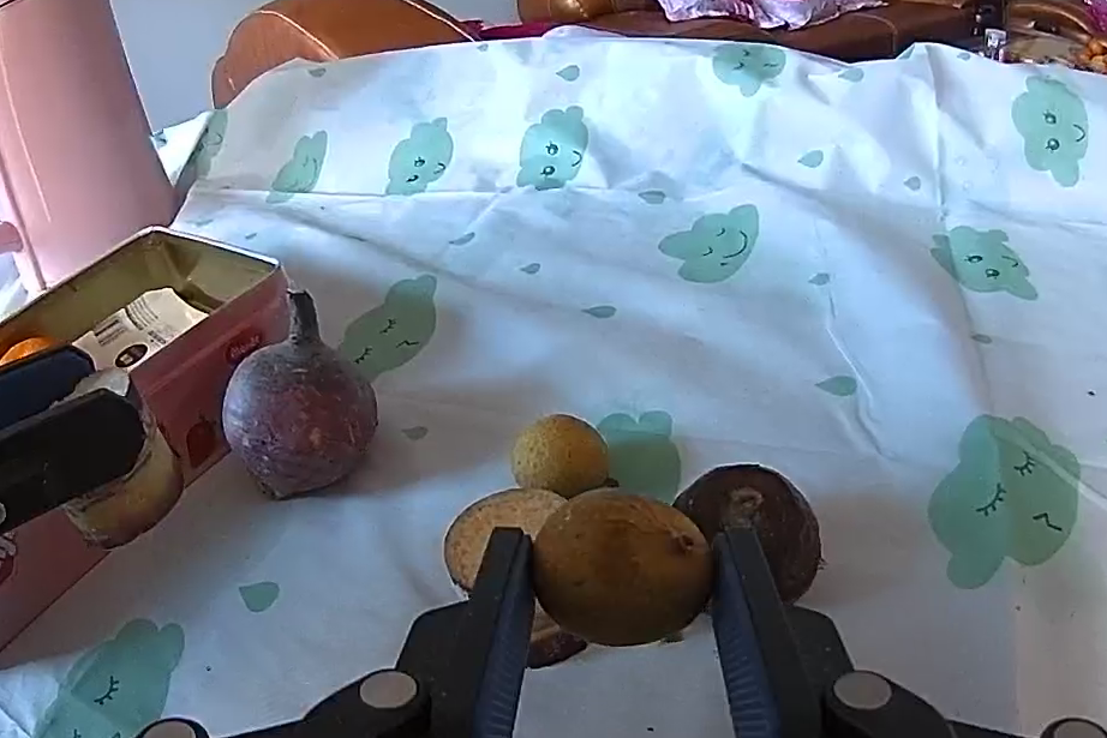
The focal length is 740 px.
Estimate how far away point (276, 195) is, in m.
0.449
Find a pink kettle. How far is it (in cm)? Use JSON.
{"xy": [77, 180], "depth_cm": 39.0}
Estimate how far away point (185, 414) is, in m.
0.227
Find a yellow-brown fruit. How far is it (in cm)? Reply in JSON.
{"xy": [623, 570], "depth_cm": 10.8}
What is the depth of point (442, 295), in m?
0.306
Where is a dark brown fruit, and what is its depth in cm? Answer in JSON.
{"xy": [758, 499], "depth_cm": 17.2}
